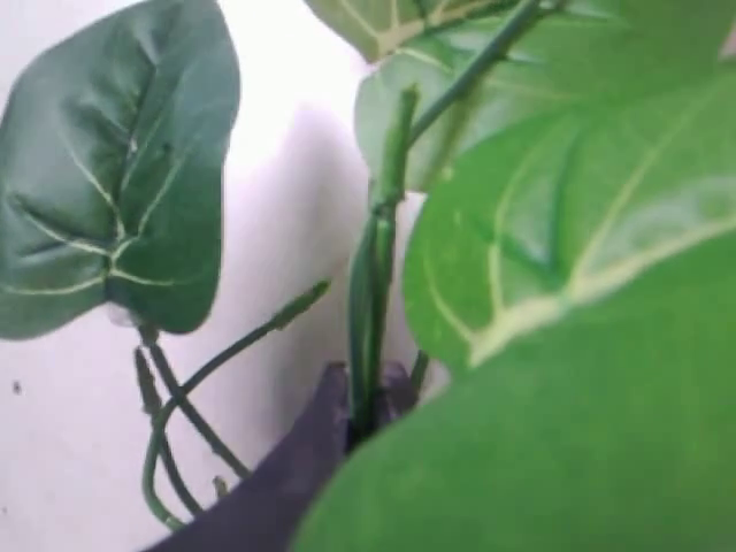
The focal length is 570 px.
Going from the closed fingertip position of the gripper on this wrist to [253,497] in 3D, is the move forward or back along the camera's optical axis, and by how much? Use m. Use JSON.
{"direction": "back", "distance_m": 0.050}

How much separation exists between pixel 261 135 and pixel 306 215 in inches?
1.39

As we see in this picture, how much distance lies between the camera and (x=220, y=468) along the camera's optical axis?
183 mm

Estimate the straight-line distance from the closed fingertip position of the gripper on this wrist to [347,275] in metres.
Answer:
0.065

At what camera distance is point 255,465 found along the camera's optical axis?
7.10 inches

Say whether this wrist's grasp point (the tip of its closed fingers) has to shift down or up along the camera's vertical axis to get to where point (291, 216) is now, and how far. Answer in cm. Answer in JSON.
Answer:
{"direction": "up", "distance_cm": 4.4}

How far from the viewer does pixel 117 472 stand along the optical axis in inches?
7.61

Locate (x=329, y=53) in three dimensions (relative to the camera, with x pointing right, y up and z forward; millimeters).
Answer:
(-13, 69, 198)

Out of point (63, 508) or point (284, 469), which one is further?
point (63, 508)

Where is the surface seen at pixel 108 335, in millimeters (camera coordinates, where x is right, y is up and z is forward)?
(-92, -30, 203)

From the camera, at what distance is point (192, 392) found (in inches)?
7.50

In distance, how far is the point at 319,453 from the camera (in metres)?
0.081

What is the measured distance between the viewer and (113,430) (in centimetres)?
19.7

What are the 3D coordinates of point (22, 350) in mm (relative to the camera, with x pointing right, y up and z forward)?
(-129, -37, 214)

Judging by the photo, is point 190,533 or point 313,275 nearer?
point 190,533

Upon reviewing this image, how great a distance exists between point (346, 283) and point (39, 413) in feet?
0.407

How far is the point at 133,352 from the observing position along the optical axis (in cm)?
19.9

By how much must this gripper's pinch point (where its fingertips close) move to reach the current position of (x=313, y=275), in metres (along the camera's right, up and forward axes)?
(-0.017, 0.024, 0.065)

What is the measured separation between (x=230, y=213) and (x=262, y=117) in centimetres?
3.6

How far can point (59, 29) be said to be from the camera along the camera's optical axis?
0.242m

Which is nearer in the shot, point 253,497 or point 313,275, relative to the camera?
point 253,497

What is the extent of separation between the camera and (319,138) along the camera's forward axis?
0.193m

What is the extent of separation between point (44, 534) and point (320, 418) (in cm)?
16.4

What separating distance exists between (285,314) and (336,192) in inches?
1.71

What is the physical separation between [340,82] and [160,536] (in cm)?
16.1
